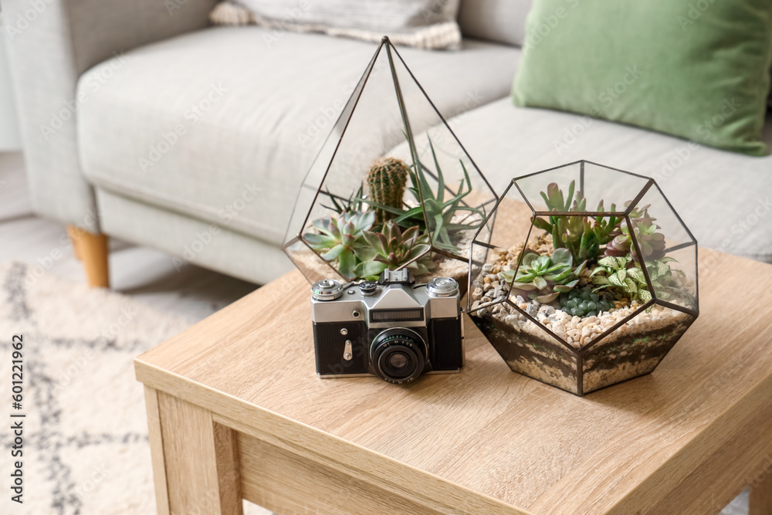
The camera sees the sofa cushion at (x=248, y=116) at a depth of 176 cm.
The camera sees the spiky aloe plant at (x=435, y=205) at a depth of 118 cm.
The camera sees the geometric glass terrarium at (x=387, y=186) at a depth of 117 cm.
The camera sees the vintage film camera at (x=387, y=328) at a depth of 108 cm.
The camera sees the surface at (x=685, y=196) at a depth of 147 cm.
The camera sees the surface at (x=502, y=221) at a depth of 114 cm.
